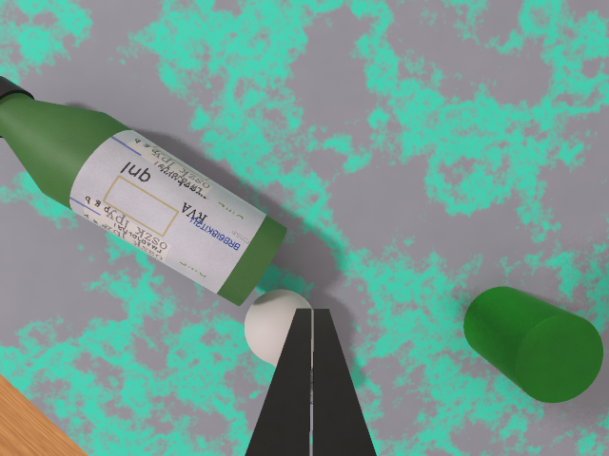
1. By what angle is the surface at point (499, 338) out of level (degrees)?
90
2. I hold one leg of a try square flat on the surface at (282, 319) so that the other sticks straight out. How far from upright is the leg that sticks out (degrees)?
32
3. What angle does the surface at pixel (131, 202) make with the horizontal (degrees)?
1
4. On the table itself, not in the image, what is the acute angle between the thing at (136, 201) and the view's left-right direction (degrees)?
33
